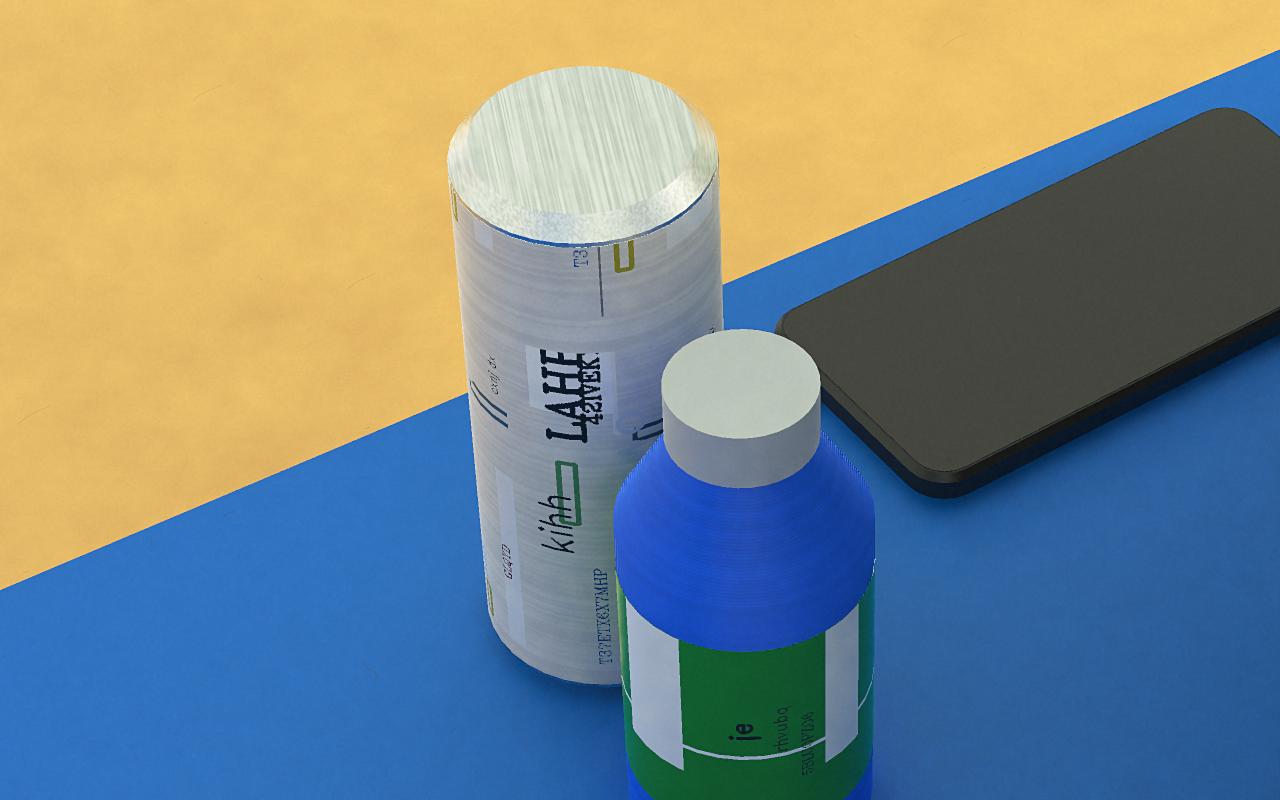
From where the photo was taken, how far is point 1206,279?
0.89 meters

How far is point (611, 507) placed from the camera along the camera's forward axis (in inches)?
30.24

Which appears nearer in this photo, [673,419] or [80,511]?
[673,419]

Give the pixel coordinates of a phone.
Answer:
(1057, 307)

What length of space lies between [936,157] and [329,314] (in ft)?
1.05

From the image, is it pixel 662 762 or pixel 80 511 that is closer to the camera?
pixel 662 762

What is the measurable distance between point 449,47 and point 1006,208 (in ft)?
3.61

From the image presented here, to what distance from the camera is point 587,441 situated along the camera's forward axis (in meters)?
0.76

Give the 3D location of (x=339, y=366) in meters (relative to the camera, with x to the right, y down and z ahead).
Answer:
(-0.144, -0.016, 1.807)

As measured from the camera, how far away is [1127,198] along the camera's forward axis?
908 mm

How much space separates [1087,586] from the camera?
0.83m

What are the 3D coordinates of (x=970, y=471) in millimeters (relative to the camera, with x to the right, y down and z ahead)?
(74, 16, 844)

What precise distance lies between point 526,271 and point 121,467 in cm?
106.0

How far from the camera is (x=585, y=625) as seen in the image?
2.600 ft

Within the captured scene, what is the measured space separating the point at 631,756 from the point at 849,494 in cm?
8.3

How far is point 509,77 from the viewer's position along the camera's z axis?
1.96m

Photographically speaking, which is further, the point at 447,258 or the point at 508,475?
the point at 447,258

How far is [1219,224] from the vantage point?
900 millimetres
